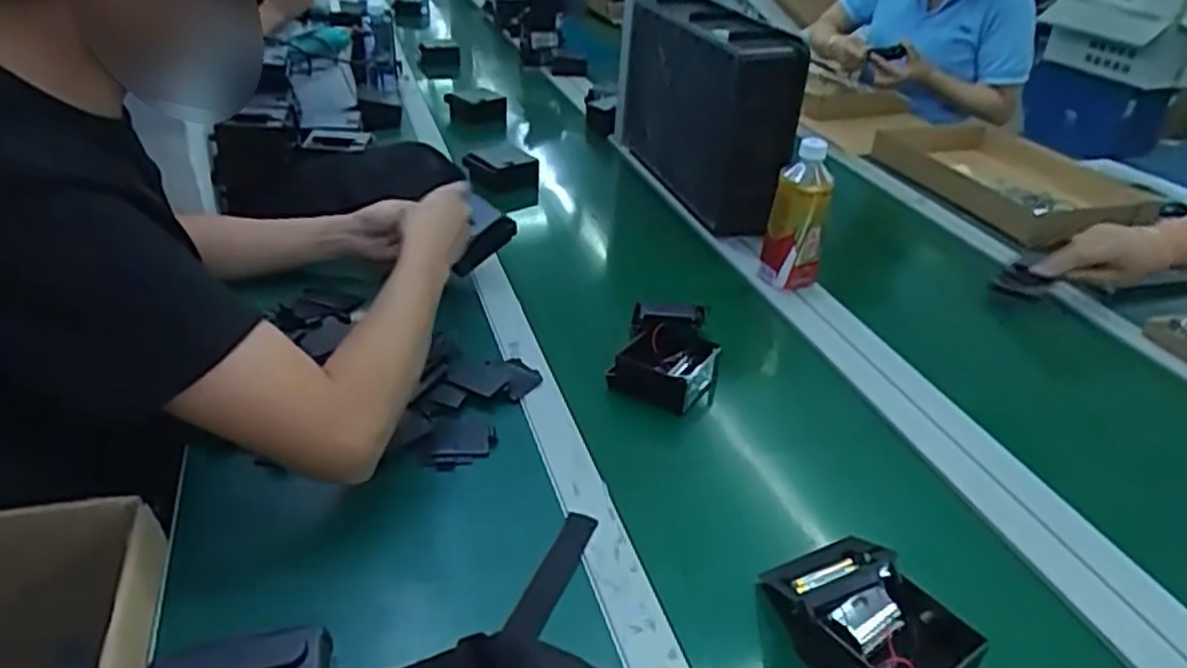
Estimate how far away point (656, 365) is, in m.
0.777
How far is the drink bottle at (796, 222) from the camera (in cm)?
97.6
